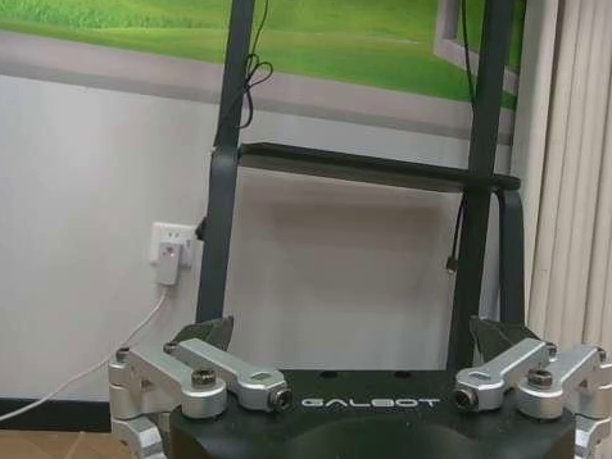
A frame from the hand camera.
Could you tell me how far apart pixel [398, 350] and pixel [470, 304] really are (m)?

Somewhere around 0.211 m.

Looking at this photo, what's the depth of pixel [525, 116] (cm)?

Roughly 105.4 cm from the viewpoint.

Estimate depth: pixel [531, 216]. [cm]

About 101.8 cm.

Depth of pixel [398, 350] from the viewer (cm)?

Around 113.9 cm.

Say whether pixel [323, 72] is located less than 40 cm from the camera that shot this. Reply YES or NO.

NO

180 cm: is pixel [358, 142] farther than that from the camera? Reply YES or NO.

NO

